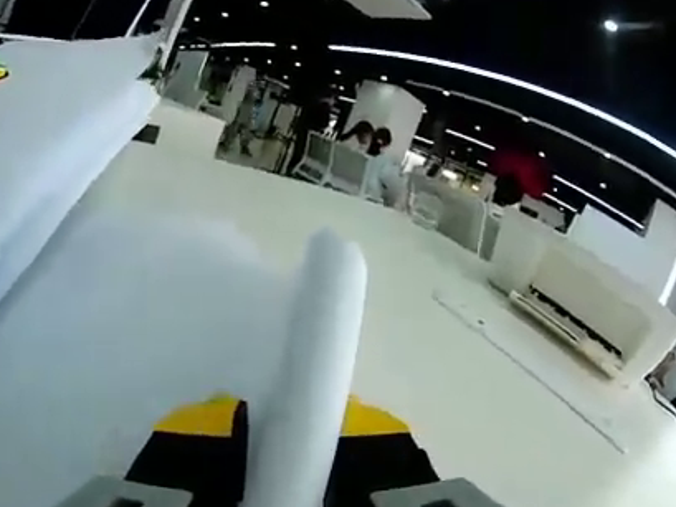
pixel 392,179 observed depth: 3.21 m
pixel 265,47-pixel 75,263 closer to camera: Pixel 75,263
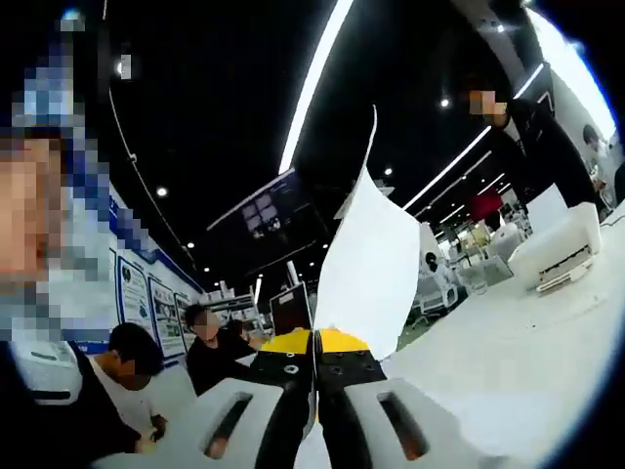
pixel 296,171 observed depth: 0.85 m
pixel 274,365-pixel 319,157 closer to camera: Pixel 274,365
